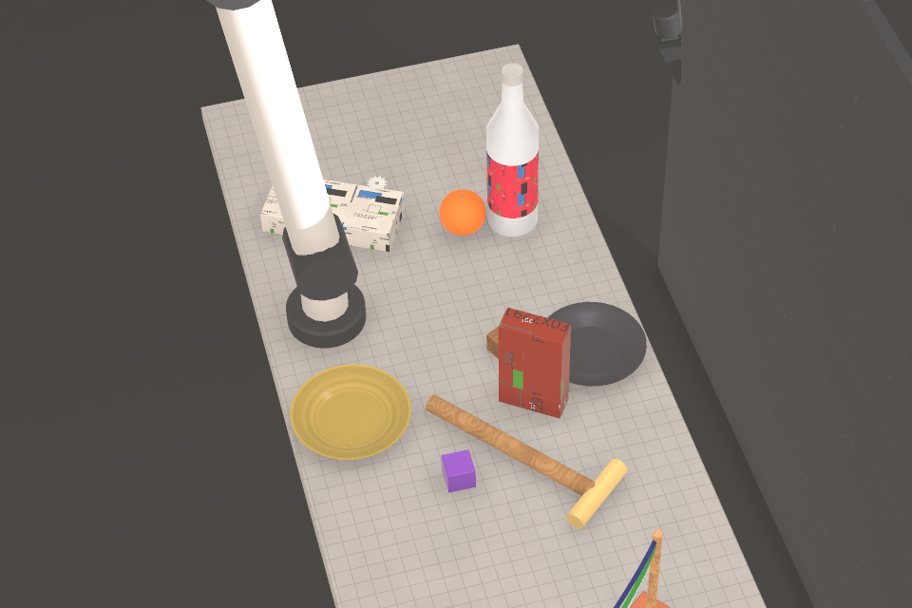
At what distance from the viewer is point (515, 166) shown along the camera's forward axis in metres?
2.901

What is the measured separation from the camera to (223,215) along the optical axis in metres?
3.949

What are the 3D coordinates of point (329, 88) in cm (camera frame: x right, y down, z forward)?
(-20.5, -34.7, 323.6)

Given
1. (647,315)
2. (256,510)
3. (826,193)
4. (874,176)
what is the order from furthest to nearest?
(647,315), (256,510), (826,193), (874,176)

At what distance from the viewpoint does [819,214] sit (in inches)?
113.96

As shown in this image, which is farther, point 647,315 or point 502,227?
point 647,315

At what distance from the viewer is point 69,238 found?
3916 millimetres

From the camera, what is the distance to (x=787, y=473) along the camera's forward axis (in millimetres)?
3313

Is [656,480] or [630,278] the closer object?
[656,480]

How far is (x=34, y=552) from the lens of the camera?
343.3 cm

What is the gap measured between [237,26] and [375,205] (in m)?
0.626

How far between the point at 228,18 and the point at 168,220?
5.112 feet

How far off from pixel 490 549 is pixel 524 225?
570mm

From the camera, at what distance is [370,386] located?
9.246 feet

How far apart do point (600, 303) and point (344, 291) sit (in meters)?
0.377

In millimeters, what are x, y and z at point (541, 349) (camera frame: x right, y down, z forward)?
(114, 60, 2685)

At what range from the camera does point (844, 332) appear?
2.899m
